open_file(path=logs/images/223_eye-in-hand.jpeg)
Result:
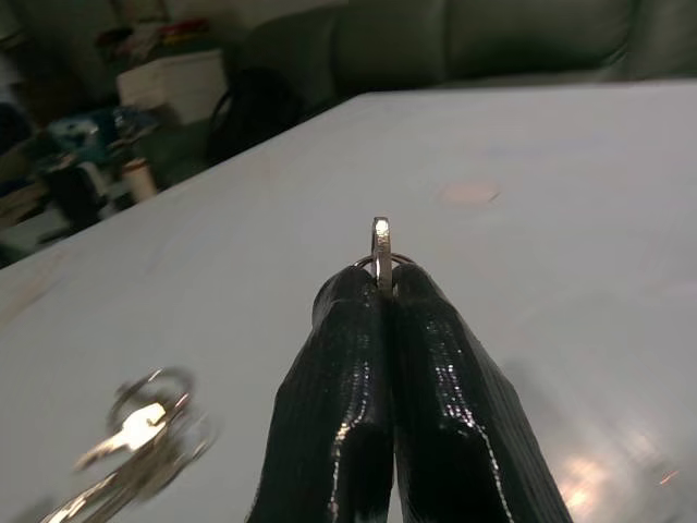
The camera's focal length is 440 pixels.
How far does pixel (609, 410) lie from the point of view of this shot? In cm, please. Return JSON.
{"answer_cm": 17.8}
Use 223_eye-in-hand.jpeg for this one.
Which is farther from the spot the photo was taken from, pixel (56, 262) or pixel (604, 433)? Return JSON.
{"answer": "pixel (56, 262)"}
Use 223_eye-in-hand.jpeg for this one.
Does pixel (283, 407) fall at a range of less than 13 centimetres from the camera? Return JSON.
{"answer": true}
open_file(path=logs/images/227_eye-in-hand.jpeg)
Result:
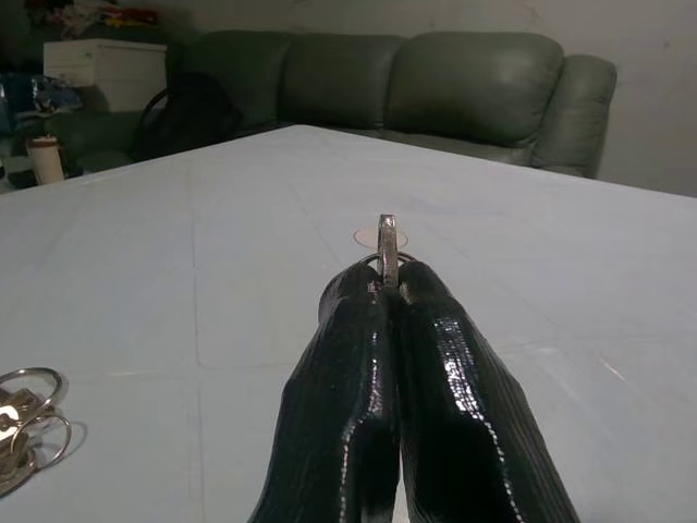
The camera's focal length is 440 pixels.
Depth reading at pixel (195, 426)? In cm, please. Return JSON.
{"answer_cm": 20.4}
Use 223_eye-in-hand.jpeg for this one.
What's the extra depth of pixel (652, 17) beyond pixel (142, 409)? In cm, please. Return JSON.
{"answer_cm": 89.5}
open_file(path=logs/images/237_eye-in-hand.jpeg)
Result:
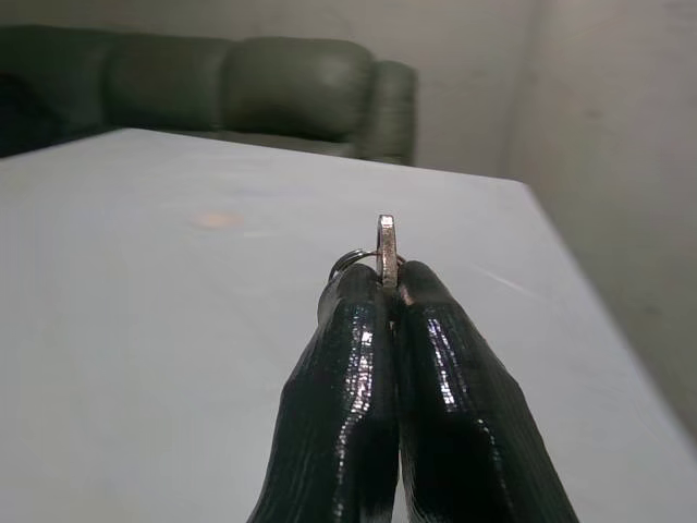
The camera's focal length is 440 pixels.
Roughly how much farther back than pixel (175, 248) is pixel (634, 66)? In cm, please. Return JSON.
{"answer_cm": 35.4}
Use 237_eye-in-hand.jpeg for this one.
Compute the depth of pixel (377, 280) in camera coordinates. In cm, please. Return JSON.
{"answer_cm": 8.9}
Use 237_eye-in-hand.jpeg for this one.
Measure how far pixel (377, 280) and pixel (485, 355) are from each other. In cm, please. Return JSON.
{"answer_cm": 2.8}
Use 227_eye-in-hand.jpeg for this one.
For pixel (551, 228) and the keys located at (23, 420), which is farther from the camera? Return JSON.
{"answer": "pixel (551, 228)"}
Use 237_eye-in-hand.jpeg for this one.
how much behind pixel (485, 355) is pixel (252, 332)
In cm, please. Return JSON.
{"answer_cm": 23.9}
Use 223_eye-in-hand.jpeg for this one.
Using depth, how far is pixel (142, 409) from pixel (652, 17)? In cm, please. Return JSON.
{"answer_cm": 142.1}
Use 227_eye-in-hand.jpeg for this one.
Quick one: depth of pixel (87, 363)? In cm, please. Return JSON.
{"answer_cm": 23.8}
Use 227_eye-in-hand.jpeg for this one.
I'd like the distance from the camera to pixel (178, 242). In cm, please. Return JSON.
{"answer_cm": 38.2}
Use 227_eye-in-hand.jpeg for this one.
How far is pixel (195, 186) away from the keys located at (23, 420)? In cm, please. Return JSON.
{"answer_cm": 35.8}
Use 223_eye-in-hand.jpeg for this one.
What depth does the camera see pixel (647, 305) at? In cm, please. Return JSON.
{"answer_cm": 22.8}
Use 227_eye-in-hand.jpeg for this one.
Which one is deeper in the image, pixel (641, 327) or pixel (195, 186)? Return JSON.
{"answer": "pixel (195, 186)"}
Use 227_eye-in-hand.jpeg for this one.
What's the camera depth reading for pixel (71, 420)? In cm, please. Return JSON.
{"answer_cm": 20.3}
